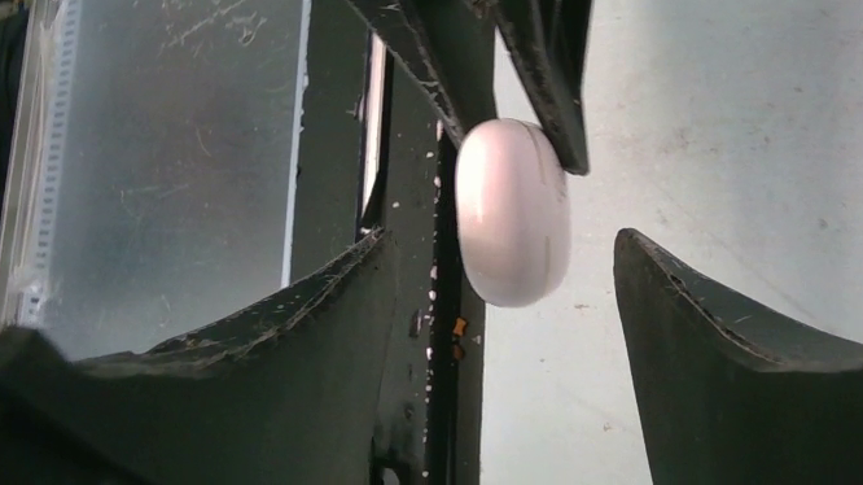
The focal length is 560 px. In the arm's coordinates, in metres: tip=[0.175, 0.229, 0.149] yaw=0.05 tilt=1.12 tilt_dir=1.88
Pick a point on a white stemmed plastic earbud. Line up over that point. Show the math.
White stemmed plastic earbud: pixel (511, 177)
Where the gripper would land: (503, 241)
Gap right in the picture: about 0.004 m
Gap up in the picture: about 0.017 m
Picture right, in the arm's axes = (cos(yaw), sin(yaw)) = (cos(0.05), sin(0.05)) = (0.999, 0.050)
Picture up, in the arm's axes = (-sin(yaw), cos(yaw)) = (-0.050, 0.999)
Move = gap right * picture right + gap up * picture up = 0.004 * (0.999, 0.050) + 0.017 * (-0.050, 0.999) = (0.003, 0.017) m
Target = tip + move = (0.175, 0.229) + (0.003, 0.017) = (0.178, 0.246) m
Distance to move = sqrt(0.003^2 + 0.017^2) = 0.017 m
Lined up to begin with (within 0.02 m)? 0.017 < 0.02, so yes
